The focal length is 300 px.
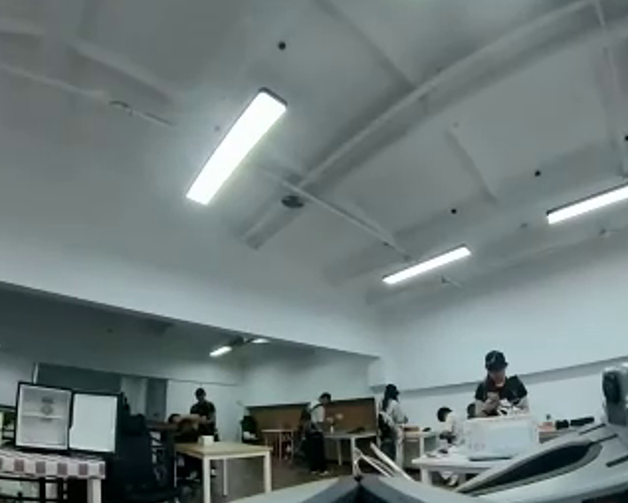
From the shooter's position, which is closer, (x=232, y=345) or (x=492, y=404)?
(x=492, y=404)

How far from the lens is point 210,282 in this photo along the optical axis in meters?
3.55

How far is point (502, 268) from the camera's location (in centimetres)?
385.8

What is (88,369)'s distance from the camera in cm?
440.4

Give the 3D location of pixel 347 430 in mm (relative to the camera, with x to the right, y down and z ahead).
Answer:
(547, 3117, 4558)

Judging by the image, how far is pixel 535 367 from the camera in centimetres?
305.9

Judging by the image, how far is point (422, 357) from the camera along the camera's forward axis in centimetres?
427.9

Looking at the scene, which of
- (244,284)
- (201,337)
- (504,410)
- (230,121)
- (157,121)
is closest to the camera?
(504,410)

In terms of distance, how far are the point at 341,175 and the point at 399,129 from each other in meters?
0.72

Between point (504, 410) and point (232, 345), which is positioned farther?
point (232, 345)

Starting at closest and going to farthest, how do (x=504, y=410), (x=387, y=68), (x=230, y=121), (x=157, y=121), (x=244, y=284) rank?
(x=504, y=410) → (x=157, y=121) → (x=387, y=68) → (x=230, y=121) → (x=244, y=284)

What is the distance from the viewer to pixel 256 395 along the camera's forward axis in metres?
5.69

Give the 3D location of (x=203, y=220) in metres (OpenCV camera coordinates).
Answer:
(-1.374, -0.412, 3.771)

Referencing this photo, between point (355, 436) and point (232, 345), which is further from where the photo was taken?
point (232, 345)

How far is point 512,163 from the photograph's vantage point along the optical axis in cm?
278.0

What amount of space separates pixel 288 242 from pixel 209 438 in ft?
8.92

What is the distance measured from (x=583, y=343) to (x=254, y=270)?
4384 mm

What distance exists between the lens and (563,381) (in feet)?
9.05

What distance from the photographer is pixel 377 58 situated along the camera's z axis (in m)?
2.23

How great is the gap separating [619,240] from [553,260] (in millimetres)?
912

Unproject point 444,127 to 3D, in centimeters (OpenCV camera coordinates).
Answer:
(112.7, -116.0, 256.8)

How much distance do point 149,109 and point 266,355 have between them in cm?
481.8

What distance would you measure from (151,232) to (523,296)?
15.588ft
